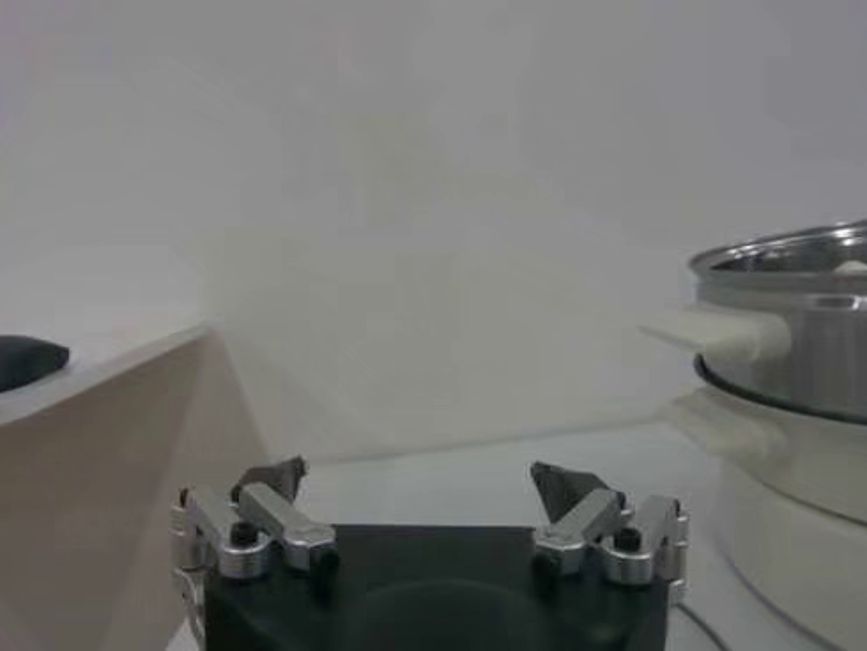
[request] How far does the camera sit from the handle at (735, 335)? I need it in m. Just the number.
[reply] 0.316
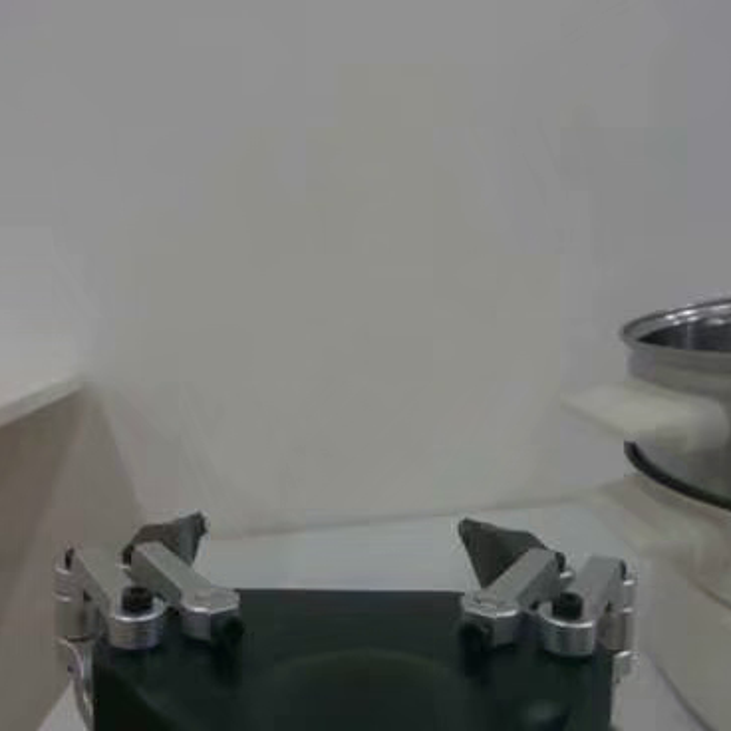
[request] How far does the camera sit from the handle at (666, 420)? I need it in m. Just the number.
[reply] 0.315
